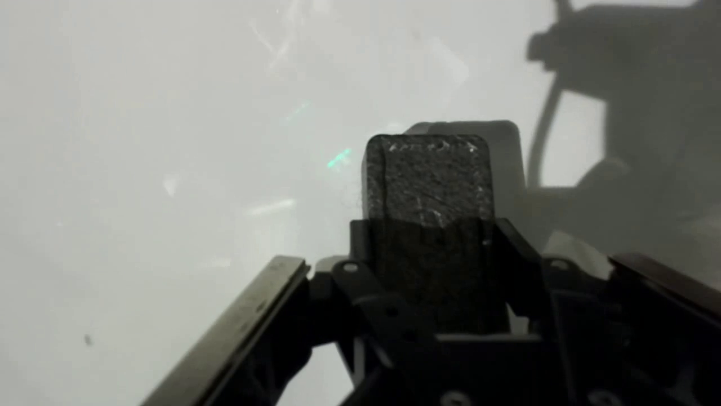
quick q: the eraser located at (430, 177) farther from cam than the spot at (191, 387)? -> yes
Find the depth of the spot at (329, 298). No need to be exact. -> about 117 millimetres
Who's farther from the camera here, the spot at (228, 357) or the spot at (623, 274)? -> the spot at (623, 274)
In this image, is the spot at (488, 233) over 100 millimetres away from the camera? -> yes
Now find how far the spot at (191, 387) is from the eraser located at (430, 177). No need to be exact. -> about 111 millimetres
